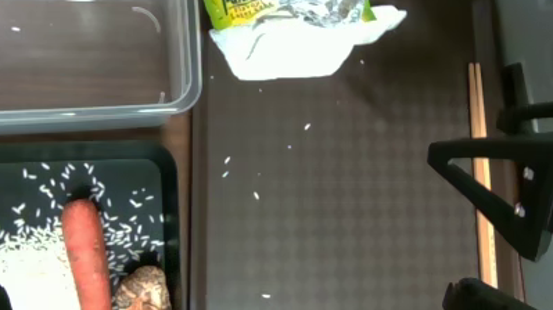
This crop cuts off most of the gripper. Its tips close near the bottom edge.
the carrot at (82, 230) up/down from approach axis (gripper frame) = 5.1 inches down
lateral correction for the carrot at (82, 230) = left
